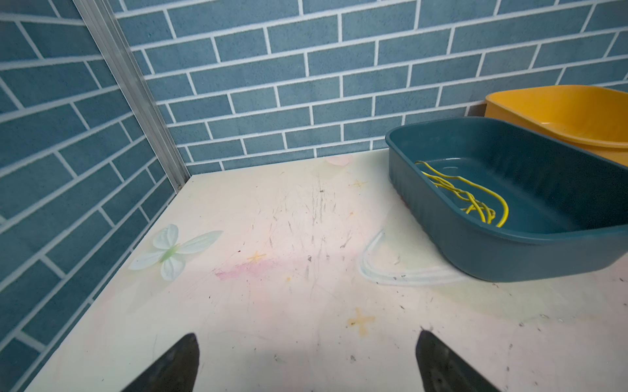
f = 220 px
To line the gripper up with the dark blue tray near 563,188, it should move twenty-eight centimetres right and one centimetre up.
Only counting the approach direction, the dark blue tray near 563,188 is forward of the fingertip plane by sixteen centimetres.
